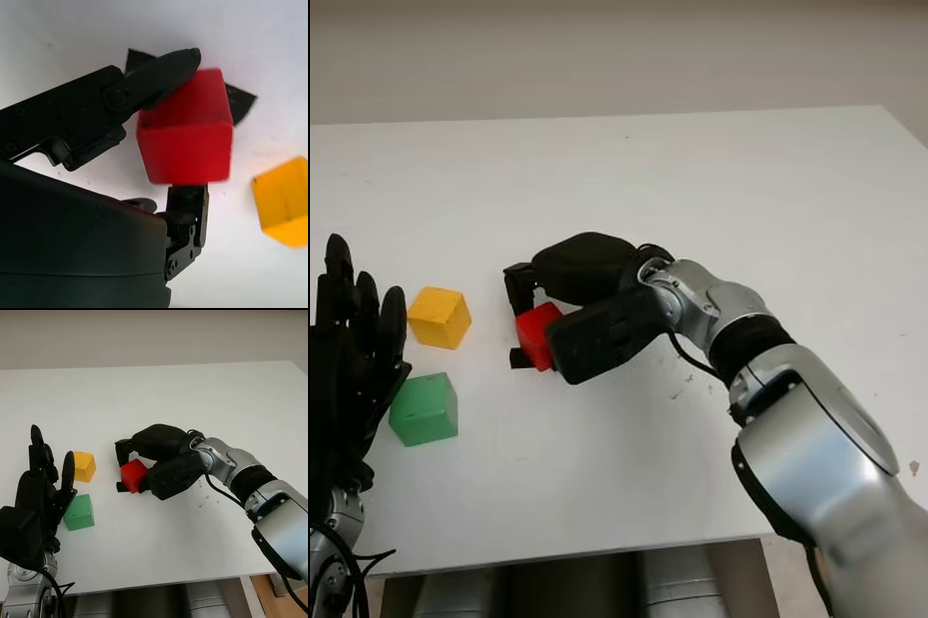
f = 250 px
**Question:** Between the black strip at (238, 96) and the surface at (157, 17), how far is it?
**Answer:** roughly 7.0 centimeters

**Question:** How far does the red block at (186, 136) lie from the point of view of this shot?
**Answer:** roughly 11.8 centimeters

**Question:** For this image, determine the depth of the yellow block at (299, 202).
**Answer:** roughly 18.0 centimeters

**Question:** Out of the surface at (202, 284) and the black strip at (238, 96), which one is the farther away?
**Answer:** the surface at (202, 284)

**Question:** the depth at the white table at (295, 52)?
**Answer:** roughly 13.8 centimeters

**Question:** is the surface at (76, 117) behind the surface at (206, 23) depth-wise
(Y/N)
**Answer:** N

